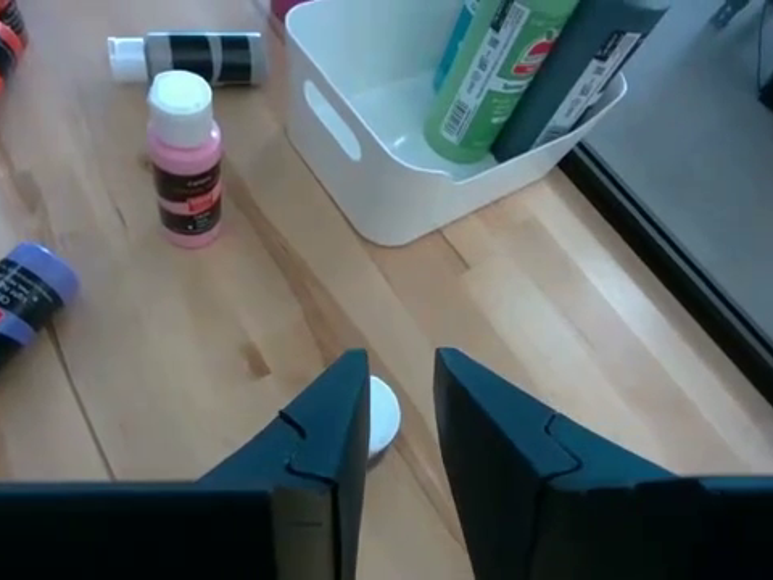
Centring the pink bottle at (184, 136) horizontally in the photo means moving it to the right.
Gripper direction (vertical, image) to get away from the pink bottle: down.
